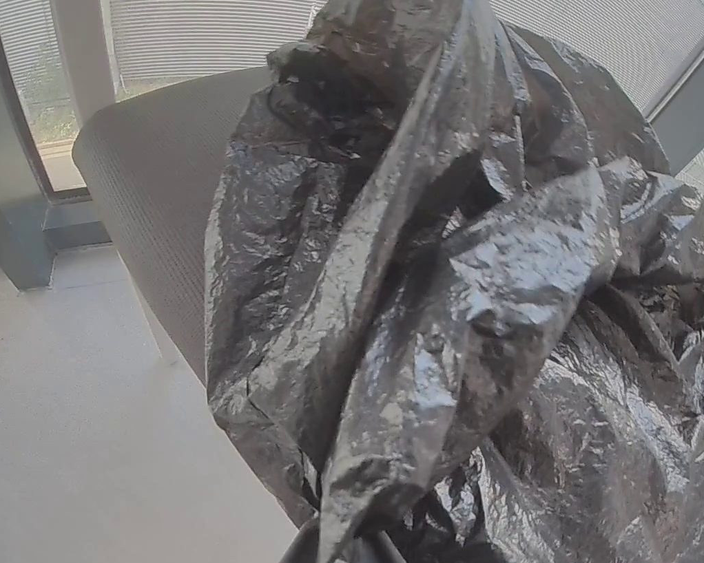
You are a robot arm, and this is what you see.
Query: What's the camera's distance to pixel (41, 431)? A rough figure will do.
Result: 38 cm.
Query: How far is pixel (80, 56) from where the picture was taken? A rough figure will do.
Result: 14 cm.
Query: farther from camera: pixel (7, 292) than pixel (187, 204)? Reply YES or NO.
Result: YES.
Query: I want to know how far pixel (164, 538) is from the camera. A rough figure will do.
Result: 36 cm.
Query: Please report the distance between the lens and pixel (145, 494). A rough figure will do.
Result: 39 cm.
